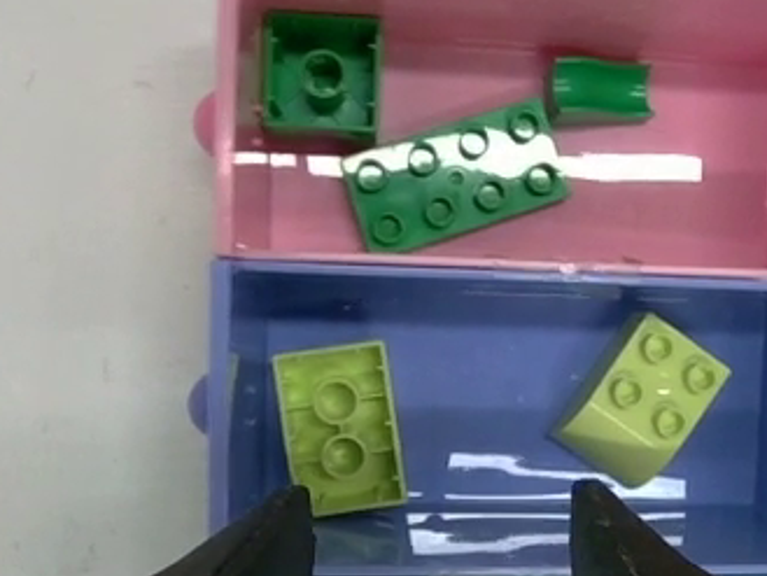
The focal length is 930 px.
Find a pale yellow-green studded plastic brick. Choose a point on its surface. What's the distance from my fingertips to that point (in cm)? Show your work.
Where the fingertips would meet: pixel (441, 503), depth: about 14.9 cm
Pale yellow-green studded plastic brick: pixel (642, 402), depth: about 27.4 cm
Ahead = object depth - fingertip depth = 27.4 - 14.9 = 12.5 cm
Right of the fingertips: about 5.5 cm
Down from the fingertips: about -1.4 cm
Straight-line distance = sqrt(ahead^2 + right^2 + down^2) = sqrt(12.5^2 + 5.5^2 + (-1.4)^2) = 13.7 cm
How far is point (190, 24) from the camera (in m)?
0.272
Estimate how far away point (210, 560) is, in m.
0.108
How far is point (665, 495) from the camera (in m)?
0.298
